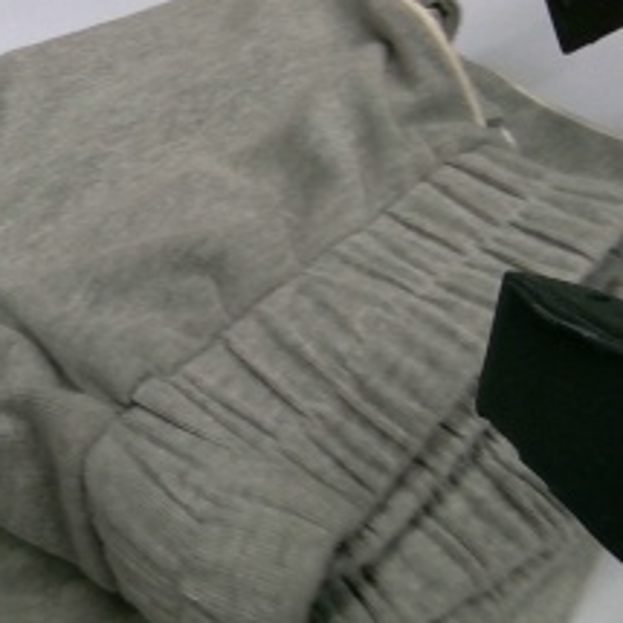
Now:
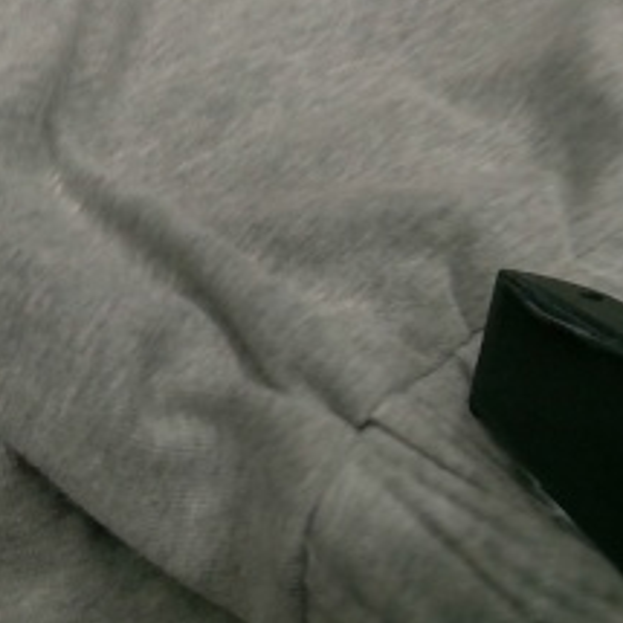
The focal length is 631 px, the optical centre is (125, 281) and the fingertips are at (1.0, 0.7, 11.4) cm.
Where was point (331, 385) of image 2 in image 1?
[101, 380]
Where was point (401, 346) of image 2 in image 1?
[178, 337]
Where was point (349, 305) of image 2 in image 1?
[147, 317]
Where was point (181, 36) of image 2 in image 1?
[26, 140]
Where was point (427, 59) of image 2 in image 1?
[220, 138]
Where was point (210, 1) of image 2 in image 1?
[49, 111]
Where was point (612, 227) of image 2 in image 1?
[326, 242]
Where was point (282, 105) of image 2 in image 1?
[108, 184]
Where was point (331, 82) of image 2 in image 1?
[147, 162]
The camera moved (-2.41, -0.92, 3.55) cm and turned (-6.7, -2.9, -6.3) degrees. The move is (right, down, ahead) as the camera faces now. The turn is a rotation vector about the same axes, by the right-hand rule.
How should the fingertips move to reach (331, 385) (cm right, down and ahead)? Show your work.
Match in image 1: (101, 380)
Lens distortion: small
Corrected for the turn = (101, 380) rotated by (6.7, 2.9, 6.3) degrees = (126, 304)
Shift in x = 126 - 331 = -205 px
Pixels from centre = 126 - 125 = 1 px
Depth = (focal length * move right - pixels from centre * move ahead) / shift = (631 * (-2.41) - 1 * 3.55) / (-205) = (-1520.71 - 3.55) / (-205) = -1524.26 / (-205) = 7.4 cm
Right of the camera = (x - centre x) * depth / focal length = (331 - 125) * 7.4 / 631 = 2.4 cm
Down from the camera = (y - centre y) * depth / focal length = (385 - 281) * 7.4 / 631 = 1.2 cm
From the fingertips = (right, down, depth) - fingertips = (2.4, 1.2, 7.4) - (1.0, 0.7, 11.4) = (1.4, 0.5, -4.0) cm
Would the fingertips close on that exact spot? maybe
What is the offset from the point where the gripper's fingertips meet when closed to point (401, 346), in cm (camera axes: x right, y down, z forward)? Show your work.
Match in image 1: (178, 337)
Lens distortion: small
Corrected for the turn = (178, 337) rotated by (6.7, 2.9, 6.3) degrees = (208, 271)
Shift in x = 208 - 401 = -193 px
Pixels from centre = 208 - 125 = 83 px
Depth = (focal length * move right - pixels from centre * move ahead) / shift = (631 * (-2.41) - 83 * 3.55) / (-193) = (-1520.71 - 294.65) / (-193) = -1815.36 / (-193) = 9.4 cm
Right of the camera = (x - centre x) * depth / focal length = (401 - 125) * 9.4 / 631 = 4.1 cm
Down from the camera = (y - centre y) * depth / focal length = (346 - 281) * 9.4 / 631 = 1.0 cm
From the fingertips = (right, down, depth) - fingertips = (4.1, 1.0, 9.4) - (1.0, 0.7, 11.4) = (3.1, 0.3, -2.0) cm
Would the fingertips close on that exact spot? maybe
